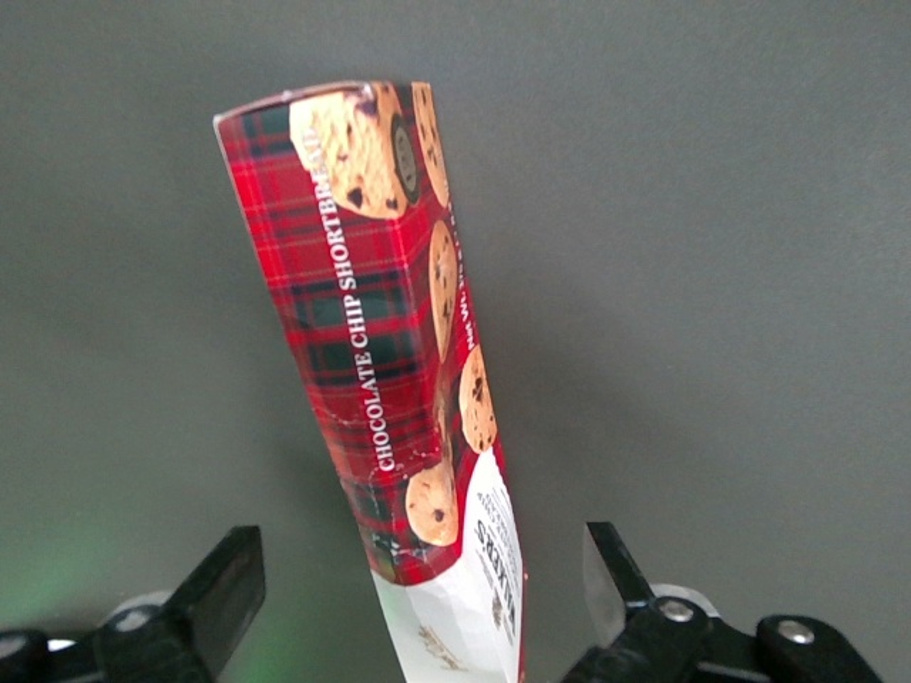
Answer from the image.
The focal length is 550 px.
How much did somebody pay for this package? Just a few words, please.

Can't tell from the photo.

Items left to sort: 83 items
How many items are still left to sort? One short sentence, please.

There are 83 items left to sort.

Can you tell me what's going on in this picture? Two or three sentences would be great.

A red plaid box of chocolate chip shortbread, with cookies pictured on it and a white section at its lower end, is seen against a plain grey surface. Two black gripper fingers reach in from the bottom corners, one on each side of the box.

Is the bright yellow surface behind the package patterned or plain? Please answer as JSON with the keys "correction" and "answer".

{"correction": "The surface is grey, not bright yellow.", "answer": "plain"}

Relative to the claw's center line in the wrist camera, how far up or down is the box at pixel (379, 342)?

6 cm up.

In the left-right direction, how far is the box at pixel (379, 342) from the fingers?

1 cm to the left.

